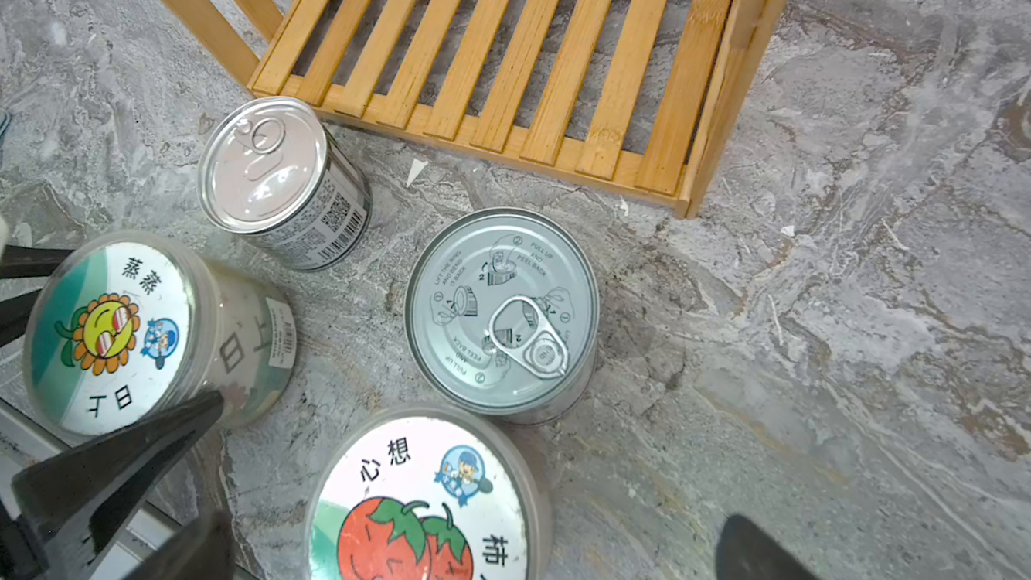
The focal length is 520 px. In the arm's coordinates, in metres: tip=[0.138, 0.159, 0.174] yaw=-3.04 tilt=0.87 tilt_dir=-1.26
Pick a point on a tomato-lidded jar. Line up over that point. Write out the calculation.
Tomato-lidded jar: pixel (427, 518)
Going straight down, the gripper lands at: (534, 512)
Gap right in the image ≈ -0.035 m
Gap up in the image ≈ -0.002 m
Image right, in the arm's axes = (cos(yaw), sin(yaw)) = (cos(-3.04), sin(-3.04)) = (-0.995, -0.101)
Image up, in the arm's axes = (-sin(yaw), cos(yaw)) = (0.101, -0.995)
Move = gap right · image right + gap up · image up = -0.035 · (-0.995, -0.101) + (-0.002) · (0.101, -0.995) = (0.035, 0.006) m
Goal = tip + move = (0.138, 0.159) + (0.035, 0.006) = (0.173, 0.165) m
Length of the move = √(0.035² + 0.006²) = 0.036 m
Lined up before the move (within 0.02 m)? 0.036 ≥ 0.02, so no
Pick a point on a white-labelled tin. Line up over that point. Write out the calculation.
White-labelled tin: pixel (283, 189)
Going straight down, the gripper lands at: (534, 512)
Gap right in the image ≈ -0.127 m
Gap up in the image ≈ 0.136 m
Image right, in the arm's axes = (cos(yaw), sin(yaw)) = (cos(-3.04), sin(-3.04)) = (-0.995, -0.101)
Image up, in the arm's axes = (-sin(yaw), cos(yaw)) = (0.101, -0.995)
Move = gap right · image right + gap up · image up = -0.127 · (-0.995, -0.101) + 0.136 · (0.101, -0.995) = (0.140, -0.122) m
Goal = tip + move = (0.138, 0.159) + (0.140, -0.122) = (0.278, 0.037) m
Length of the move = √(0.140² + (-0.122)²) = 0.186 m
Lined up before the move (within 0.02 m)? 0.186 ≥ 0.02, so no
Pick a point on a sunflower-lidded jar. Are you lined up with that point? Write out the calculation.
Sunflower-lidded jar: pixel (149, 325)
Going straight down, the gripper lands at: (534, 512)
Gap right in the image ≈ -0.157 m
Gap up in the image ≈ 0.063 m
Image right, in the arm's axes = (cos(yaw), sin(yaw)) = (cos(-3.04), sin(-3.04)) = (-0.995, -0.101)
Image up, in the arm's axes = (-sin(yaw), cos(yaw)) = (0.101, -0.995)
Move = gap right · image right + gap up · image up = -0.157 · (-0.995, -0.101) + 0.063 · (0.101, -0.995) = (0.163, -0.047) m
Goal = tip + move = (0.138, 0.159) + (0.163, -0.047) = (0.301, 0.112) m
Length of the move = √(0.163² + (-0.047)²) = 0.170 m
Lined up (within 0.02 m)? 0.170 ≥ 0.02, so no
